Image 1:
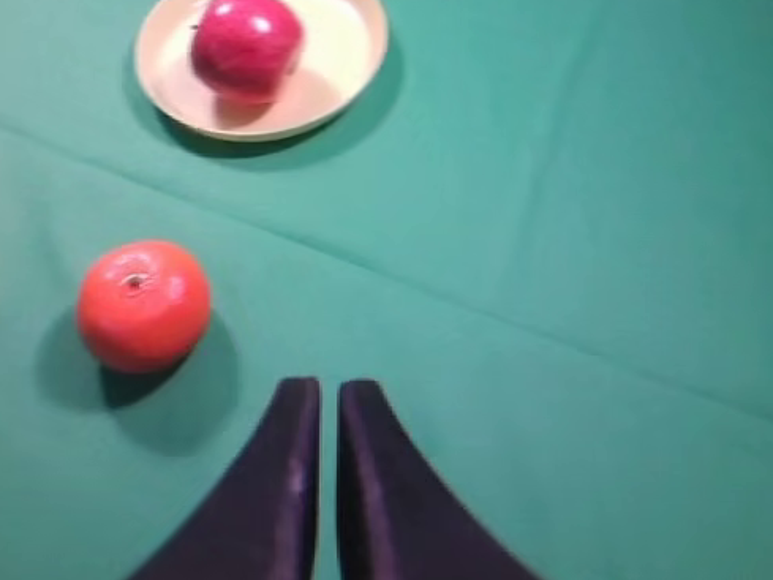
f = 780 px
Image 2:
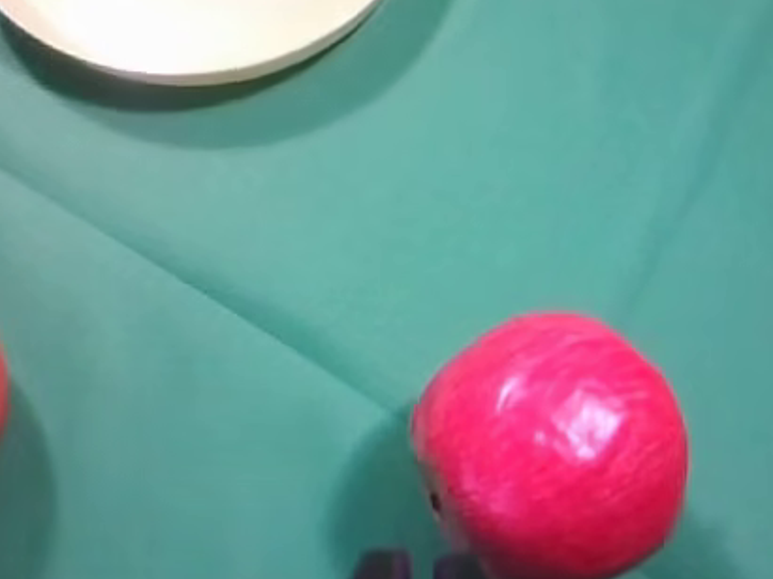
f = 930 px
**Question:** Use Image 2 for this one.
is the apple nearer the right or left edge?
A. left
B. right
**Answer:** B

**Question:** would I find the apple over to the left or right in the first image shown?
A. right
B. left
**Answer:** B

